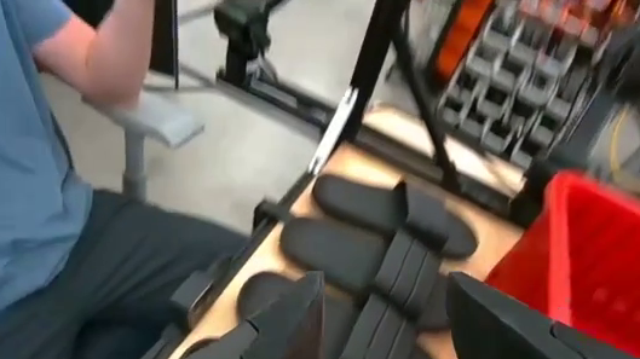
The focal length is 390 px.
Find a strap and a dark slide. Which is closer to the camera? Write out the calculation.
Strap: at (408, 273), depth ≈ 50.1 cm
Dark slide: at (384, 210), depth ≈ 60.5 cm
Depths: 50.1 < 60.5
Closer to the camera: strap
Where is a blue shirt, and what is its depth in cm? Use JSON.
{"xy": [23, 195], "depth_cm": 46.8}
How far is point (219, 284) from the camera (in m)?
0.469
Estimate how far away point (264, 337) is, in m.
0.067
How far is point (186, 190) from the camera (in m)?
1.589
